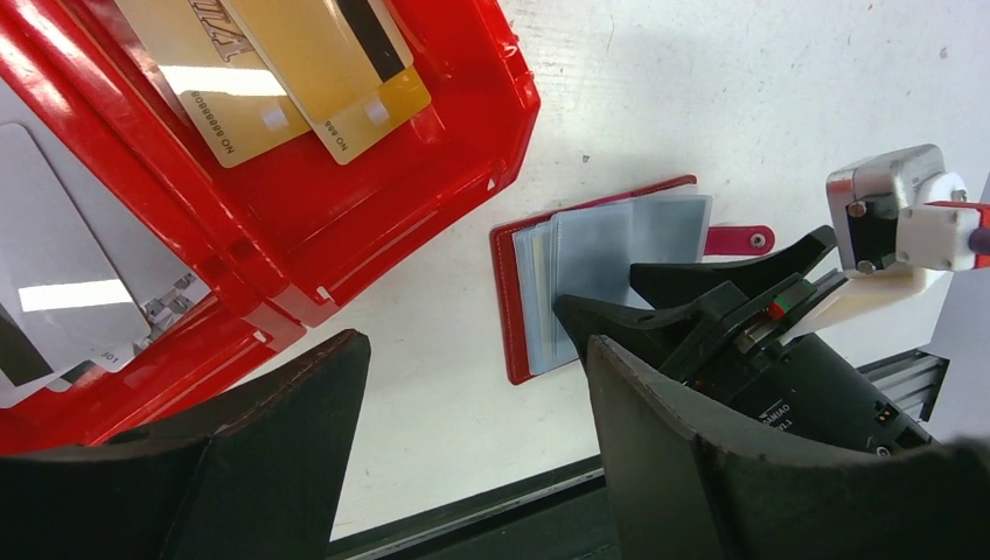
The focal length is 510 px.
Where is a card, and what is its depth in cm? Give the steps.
Pixel: (221, 81)
Opposite edges: (174, 90), (248, 41)
Size in pixels = sqrt((248 - 174)^2 + (90 - 41)^2) = 89 px
True size: about 3.3 cm
Depth = focal length * true size / size in pixels = 510 * 3.3 / 89 = 18.9 cm
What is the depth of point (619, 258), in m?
0.32
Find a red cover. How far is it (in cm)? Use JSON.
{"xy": [730, 238], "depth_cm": 34.9}
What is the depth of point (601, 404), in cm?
12.7
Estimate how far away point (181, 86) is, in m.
0.19
